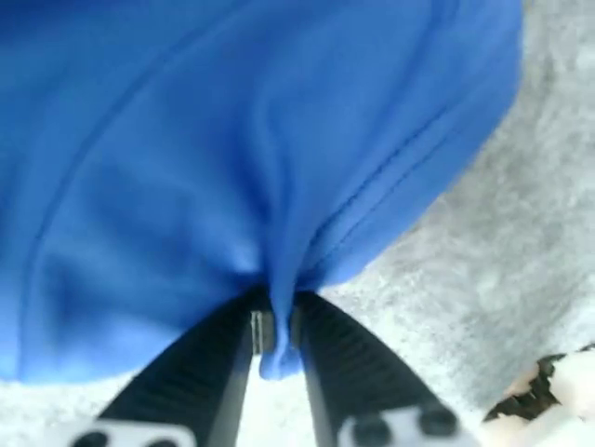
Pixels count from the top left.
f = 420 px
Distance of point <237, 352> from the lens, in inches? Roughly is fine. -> approximately 4 inches
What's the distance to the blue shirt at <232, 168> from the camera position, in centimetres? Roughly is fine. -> approximately 9 centimetres
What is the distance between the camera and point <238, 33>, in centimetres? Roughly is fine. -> approximately 8 centimetres
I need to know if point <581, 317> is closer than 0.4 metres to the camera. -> yes
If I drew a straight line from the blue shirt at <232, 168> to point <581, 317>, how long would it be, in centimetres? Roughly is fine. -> approximately 17 centimetres
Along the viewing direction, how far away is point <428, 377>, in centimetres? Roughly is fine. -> approximately 17 centimetres
